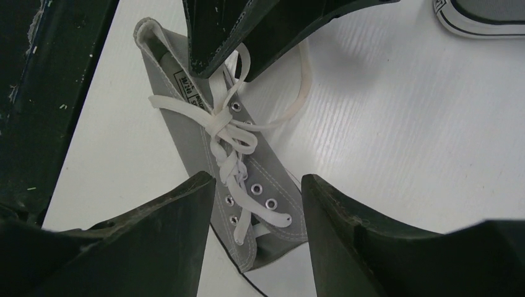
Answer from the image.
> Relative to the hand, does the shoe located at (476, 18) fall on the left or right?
right
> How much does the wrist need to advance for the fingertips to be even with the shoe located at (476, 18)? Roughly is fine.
about 13cm
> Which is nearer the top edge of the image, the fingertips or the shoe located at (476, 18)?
the shoe located at (476, 18)
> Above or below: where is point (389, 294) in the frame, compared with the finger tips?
below
